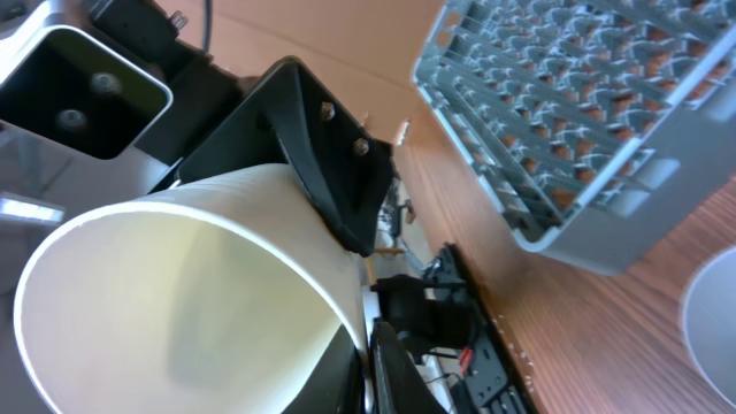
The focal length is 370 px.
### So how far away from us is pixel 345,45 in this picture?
34.1 inches.

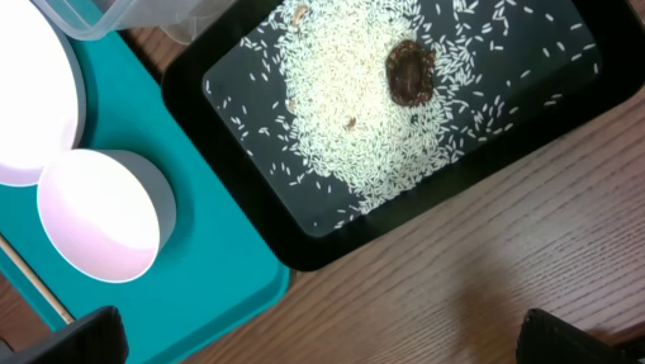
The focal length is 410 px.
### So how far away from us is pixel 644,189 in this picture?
11.1 inches.

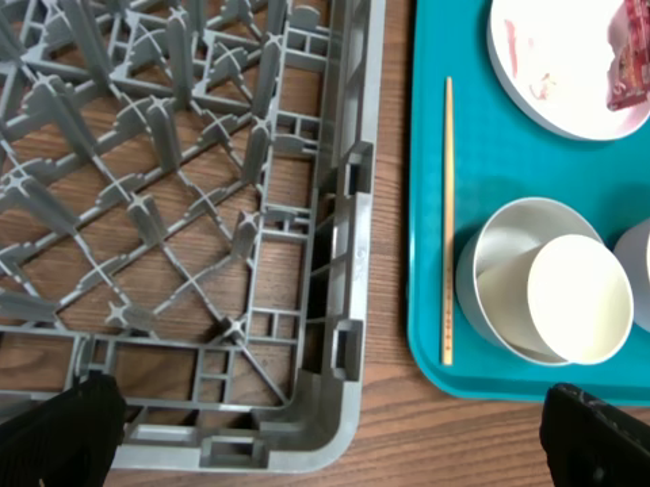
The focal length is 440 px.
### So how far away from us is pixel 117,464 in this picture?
7.0 inches.

